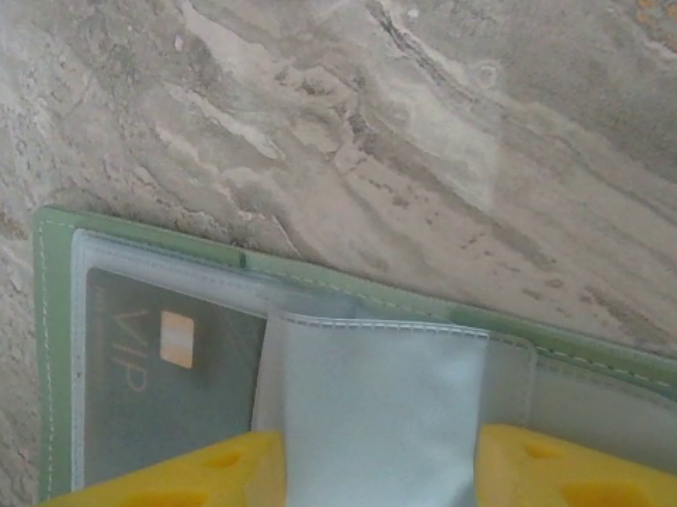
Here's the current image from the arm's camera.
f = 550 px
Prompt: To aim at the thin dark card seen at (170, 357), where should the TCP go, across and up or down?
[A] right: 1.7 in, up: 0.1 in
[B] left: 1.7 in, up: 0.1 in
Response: B

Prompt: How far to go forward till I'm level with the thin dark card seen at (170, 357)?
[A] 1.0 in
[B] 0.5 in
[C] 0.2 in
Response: A

